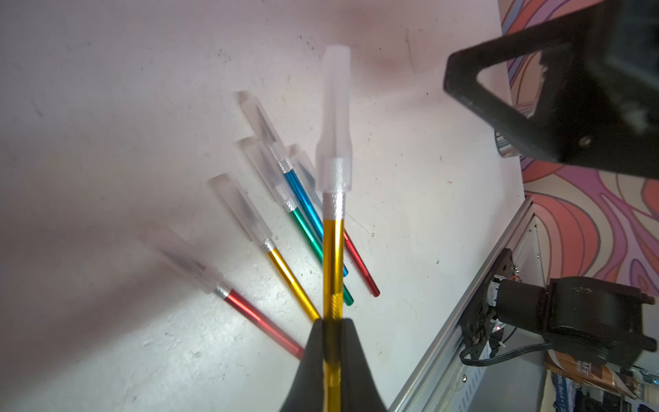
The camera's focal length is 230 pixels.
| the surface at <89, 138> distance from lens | 11 centimeters. |
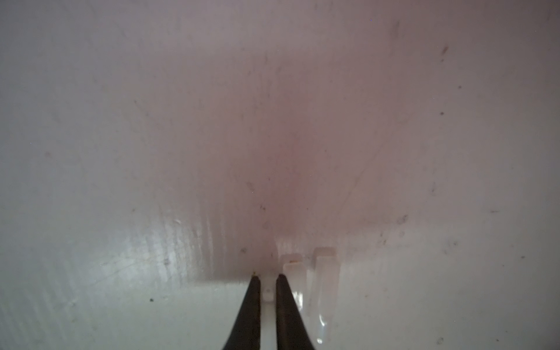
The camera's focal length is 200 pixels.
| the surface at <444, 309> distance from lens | 13 centimeters. |
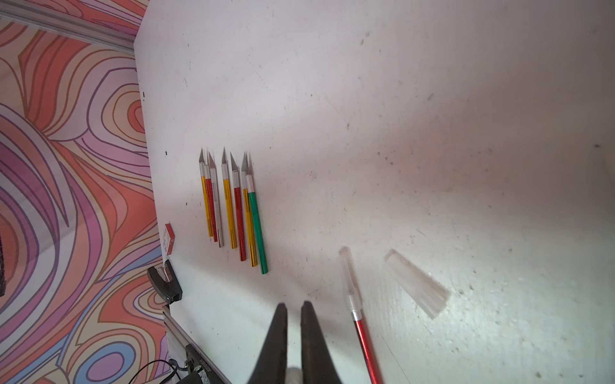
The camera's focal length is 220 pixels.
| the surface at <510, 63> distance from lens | 11 centimeters. |
